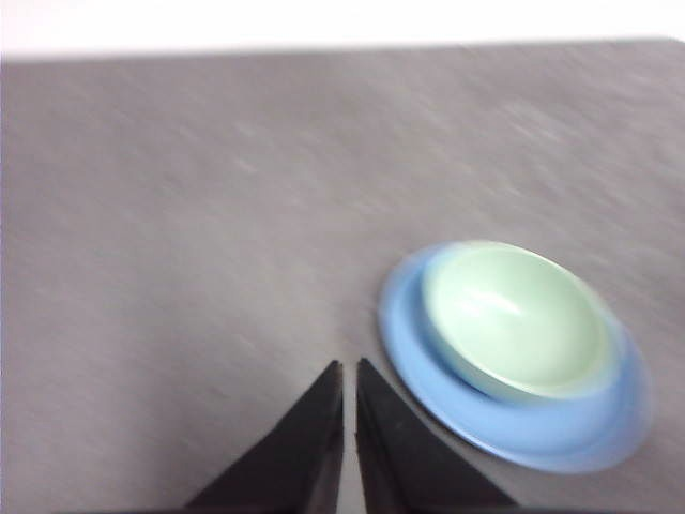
- What's the depth of the plate seen at (x=503, y=423) in this frame? Use a full sentence.
- The plate seen at (x=503, y=423) lies at roughly 14.3 inches from the camera.
- What's the depth of the bowl seen at (x=514, y=319) in this frame? Use a full sentence.
- The bowl seen at (x=514, y=319) lies at roughly 16.7 inches from the camera.
- What's the depth of point (x=546, y=240) in this frame? Use a full sentence.
- Point (x=546, y=240) lies at roughly 20.5 inches from the camera.
- What's the depth of point (x=307, y=182) in this frame? Use a full sentence.
- Point (x=307, y=182) lies at roughly 21.1 inches from the camera.
- What's the depth of point (x=472, y=409) in this frame? Use a full sentence.
- Point (x=472, y=409) lies at roughly 14.5 inches from the camera.
